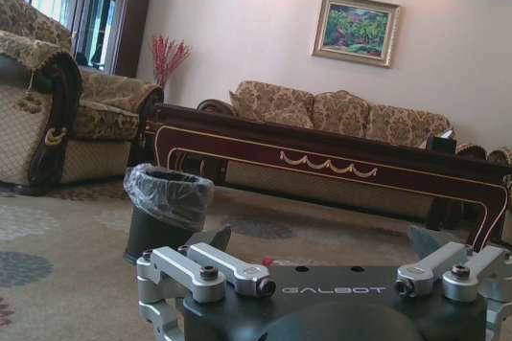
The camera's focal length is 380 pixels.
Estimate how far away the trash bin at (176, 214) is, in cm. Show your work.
Actual size ~ 21.5 cm
Opposite edges: (132, 214), (205, 214)
Apparent size = 205 - 132 = 73 px
Distance = focal length * actual size / apparent size = 380 * 21.5 / 73 = 111.9 cm
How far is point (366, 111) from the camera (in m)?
3.552
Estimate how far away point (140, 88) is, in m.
2.419
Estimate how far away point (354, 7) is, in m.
3.810
